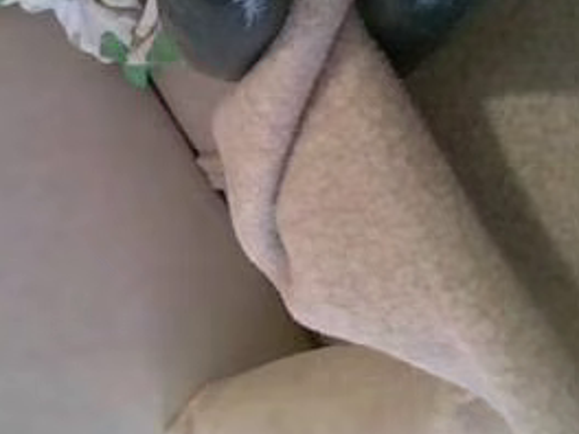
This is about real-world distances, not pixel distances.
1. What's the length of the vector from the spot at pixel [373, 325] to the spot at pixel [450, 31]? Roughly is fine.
Around 3 cm.
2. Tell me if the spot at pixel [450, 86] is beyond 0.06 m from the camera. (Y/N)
Y.
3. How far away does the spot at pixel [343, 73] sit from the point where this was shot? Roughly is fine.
Around 8 cm.
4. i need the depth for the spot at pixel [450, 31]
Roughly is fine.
Around 8 cm.
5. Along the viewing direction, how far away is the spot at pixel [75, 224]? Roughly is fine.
Around 85 cm.
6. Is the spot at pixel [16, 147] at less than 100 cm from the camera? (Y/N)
Y.
